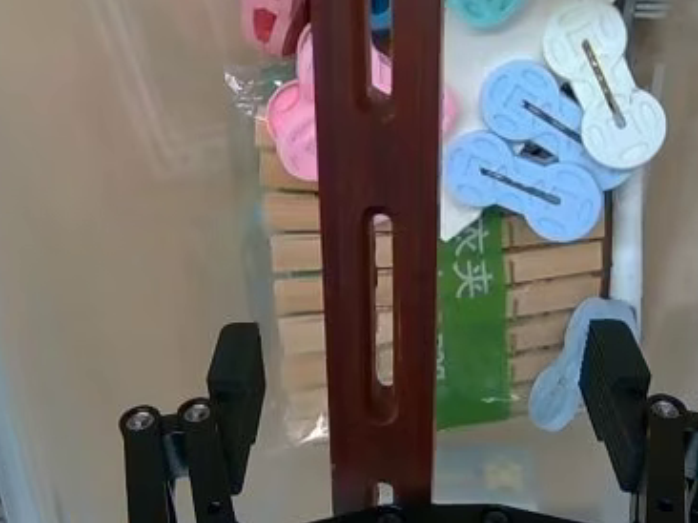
[request] Tell me which of the surface at (433,205) and the surface at (595,144) sits nearer to the lens.
Options: the surface at (595,144) | the surface at (433,205)
[reply] the surface at (433,205)
[request] Tell me which of the surface at (550,478) and the surface at (359,397) sits nearer to the lens.
Options: the surface at (550,478) | the surface at (359,397)
[reply] the surface at (359,397)
[request] Tell me which of the surface at (597,31) and the surface at (185,344) sits nearer to the lens.
Options: the surface at (185,344) | the surface at (597,31)
[reply] the surface at (597,31)
[request] camera to the surface at (466,207) distance pls
Options: 118 mm | 256 mm
[reply] 256 mm
